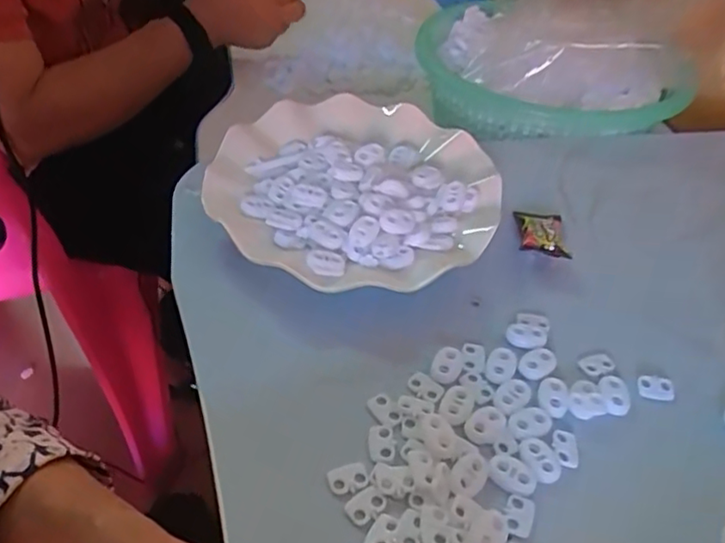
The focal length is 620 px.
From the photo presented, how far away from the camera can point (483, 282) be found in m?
0.368

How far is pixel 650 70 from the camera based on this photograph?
508 millimetres

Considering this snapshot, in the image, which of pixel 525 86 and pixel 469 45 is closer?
pixel 525 86

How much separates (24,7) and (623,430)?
0.639 meters

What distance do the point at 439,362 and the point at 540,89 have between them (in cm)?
30.7

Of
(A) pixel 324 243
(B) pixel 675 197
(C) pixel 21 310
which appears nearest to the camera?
(A) pixel 324 243

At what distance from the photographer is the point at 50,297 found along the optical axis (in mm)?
713

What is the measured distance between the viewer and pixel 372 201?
0.381 metres

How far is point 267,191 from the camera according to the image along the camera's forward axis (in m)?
0.393

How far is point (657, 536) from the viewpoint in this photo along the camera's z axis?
10.92 inches

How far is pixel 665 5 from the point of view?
1.761 ft

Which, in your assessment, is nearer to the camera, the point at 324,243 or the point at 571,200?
the point at 324,243

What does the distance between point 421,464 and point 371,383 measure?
51 millimetres

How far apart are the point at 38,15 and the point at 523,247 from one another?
550mm

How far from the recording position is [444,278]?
0.351 meters

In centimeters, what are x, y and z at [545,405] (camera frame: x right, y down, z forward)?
(9.1, 6.7, 31.5)

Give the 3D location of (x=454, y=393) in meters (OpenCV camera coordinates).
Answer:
(0.047, 0.062, 0.318)

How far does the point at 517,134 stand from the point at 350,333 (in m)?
0.270

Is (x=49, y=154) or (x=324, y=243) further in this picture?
(x=49, y=154)

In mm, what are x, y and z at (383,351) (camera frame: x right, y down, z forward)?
(11, 43, 334)

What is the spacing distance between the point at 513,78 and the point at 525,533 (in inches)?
14.62

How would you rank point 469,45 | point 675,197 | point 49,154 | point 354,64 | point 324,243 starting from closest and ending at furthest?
point 324,243, point 675,197, point 469,45, point 49,154, point 354,64

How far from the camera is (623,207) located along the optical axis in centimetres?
45.3
